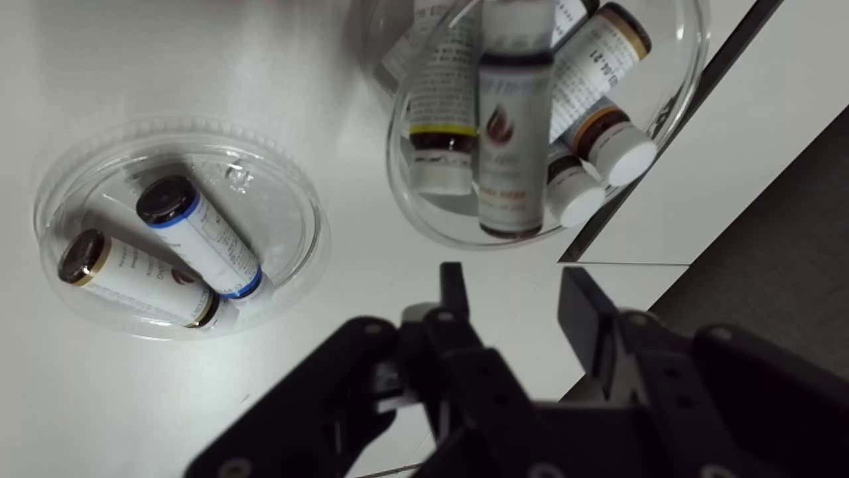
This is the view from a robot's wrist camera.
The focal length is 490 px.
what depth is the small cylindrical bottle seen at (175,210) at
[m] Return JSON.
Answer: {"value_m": 0.189}
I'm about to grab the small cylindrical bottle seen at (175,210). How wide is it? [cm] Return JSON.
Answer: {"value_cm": 2.3}
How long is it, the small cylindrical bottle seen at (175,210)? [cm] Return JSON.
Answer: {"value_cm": 6.6}
